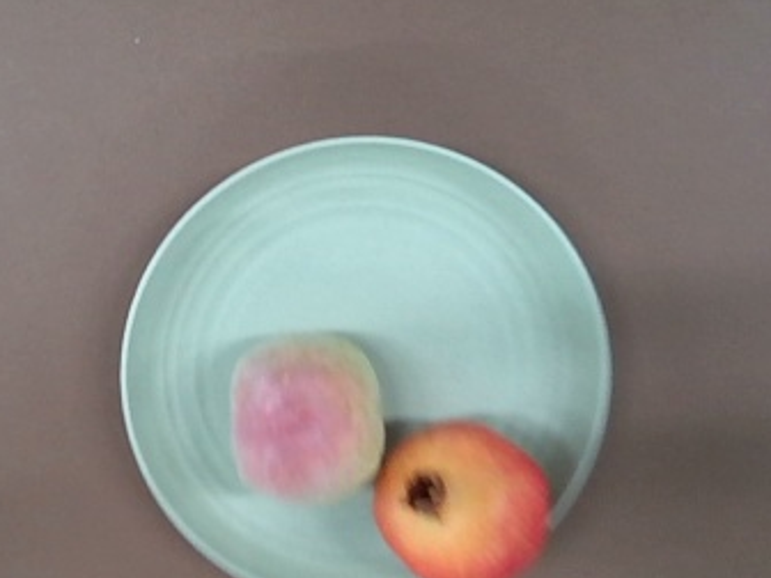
Set the gripper width for the red-yellow apple-like fruit at pixel (462, 496): how wide is it? A rough figure will do.

Width-wise, the red-yellow apple-like fruit at pixel (462, 496) comes in at 0.08m.

